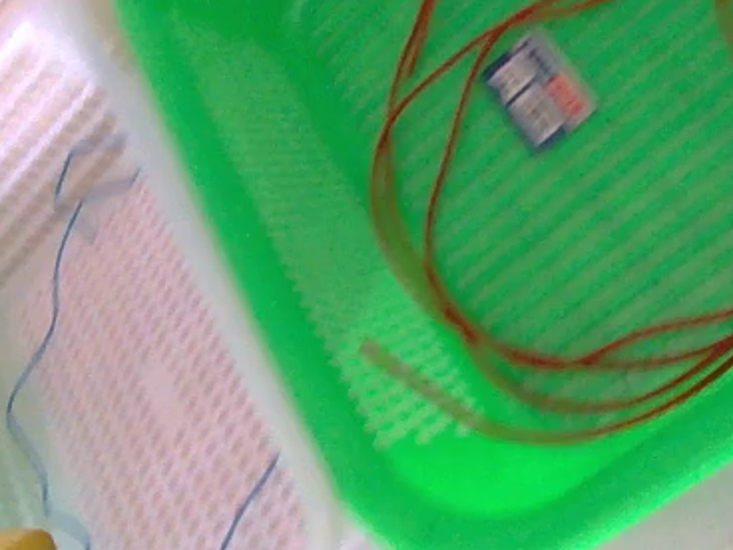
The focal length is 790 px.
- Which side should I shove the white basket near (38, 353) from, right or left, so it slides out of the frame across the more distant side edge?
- left
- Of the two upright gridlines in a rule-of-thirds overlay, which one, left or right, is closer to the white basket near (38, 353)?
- left
